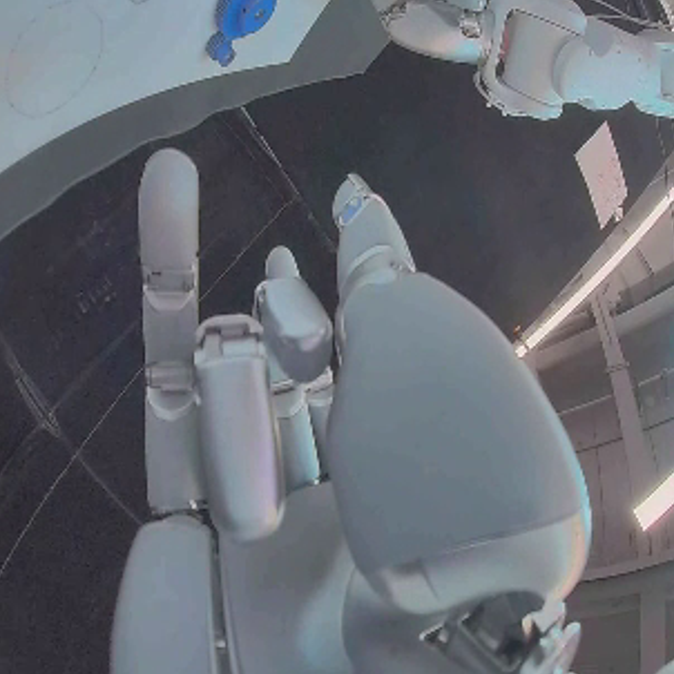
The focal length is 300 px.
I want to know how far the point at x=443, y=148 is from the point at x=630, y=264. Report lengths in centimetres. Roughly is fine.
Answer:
around 340 centimetres
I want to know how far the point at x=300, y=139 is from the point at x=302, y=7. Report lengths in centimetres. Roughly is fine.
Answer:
around 70 centimetres
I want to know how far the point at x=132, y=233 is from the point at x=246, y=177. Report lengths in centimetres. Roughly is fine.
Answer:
around 37 centimetres
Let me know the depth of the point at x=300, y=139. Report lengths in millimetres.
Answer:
around 903 millimetres
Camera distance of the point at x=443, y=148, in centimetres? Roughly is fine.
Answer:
around 85 centimetres
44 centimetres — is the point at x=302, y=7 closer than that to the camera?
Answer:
yes
